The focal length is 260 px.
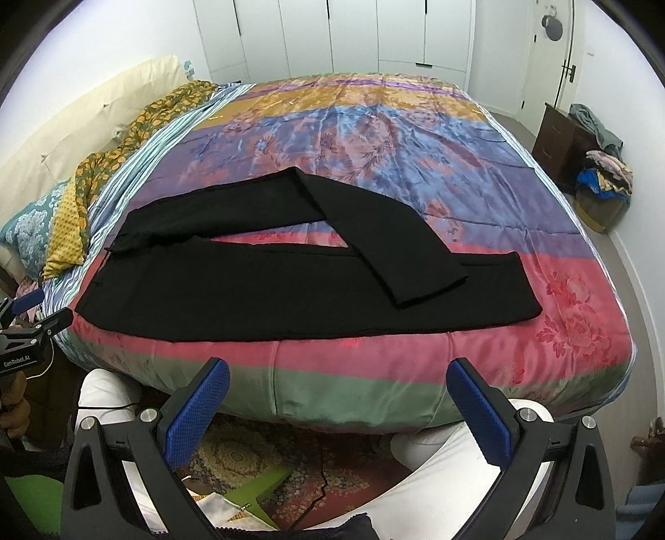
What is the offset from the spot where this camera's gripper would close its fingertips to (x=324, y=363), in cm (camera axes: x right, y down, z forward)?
(-1.5, 5.7, 17.0)

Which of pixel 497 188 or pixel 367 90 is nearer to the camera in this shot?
pixel 497 188

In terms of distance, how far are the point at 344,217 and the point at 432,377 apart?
0.999 ft

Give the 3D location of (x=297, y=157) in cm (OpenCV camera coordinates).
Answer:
(-10.0, -33.4, 60.1)

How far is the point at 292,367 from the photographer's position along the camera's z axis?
0.982 ft

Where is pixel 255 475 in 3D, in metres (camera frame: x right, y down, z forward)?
(-0.245, 0.576, 0.590)

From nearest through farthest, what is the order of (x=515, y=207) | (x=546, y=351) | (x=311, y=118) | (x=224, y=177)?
(x=546, y=351) → (x=515, y=207) → (x=224, y=177) → (x=311, y=118)

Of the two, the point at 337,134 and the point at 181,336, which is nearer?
the point at 181,336

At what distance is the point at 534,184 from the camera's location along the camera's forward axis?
486 millimetres

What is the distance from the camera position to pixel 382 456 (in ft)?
1.992

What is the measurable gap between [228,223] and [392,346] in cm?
37.8

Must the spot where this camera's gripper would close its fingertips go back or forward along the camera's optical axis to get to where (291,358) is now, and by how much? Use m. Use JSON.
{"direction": "forward", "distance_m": 0.175}

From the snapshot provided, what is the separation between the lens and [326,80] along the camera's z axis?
3.611 ft

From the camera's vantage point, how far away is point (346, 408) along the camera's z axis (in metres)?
0.288

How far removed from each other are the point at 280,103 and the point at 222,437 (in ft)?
4.420

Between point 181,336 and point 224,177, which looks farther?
point 224,177

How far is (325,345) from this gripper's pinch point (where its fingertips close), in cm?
18.4

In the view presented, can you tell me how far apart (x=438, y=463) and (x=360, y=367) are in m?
0.150

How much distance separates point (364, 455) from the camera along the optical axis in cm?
61.6

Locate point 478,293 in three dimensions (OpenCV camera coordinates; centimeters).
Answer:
(21.0, 1.2, 33.7)

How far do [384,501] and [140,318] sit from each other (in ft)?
1.529

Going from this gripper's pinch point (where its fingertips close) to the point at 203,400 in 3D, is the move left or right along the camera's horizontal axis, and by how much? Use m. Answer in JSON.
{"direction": "left", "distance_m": 0.052}

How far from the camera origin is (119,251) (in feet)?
1.488

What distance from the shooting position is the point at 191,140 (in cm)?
78.7

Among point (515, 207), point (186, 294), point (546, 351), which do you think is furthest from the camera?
point (515, 207)

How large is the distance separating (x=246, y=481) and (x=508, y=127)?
3280 mm

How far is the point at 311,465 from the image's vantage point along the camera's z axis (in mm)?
608
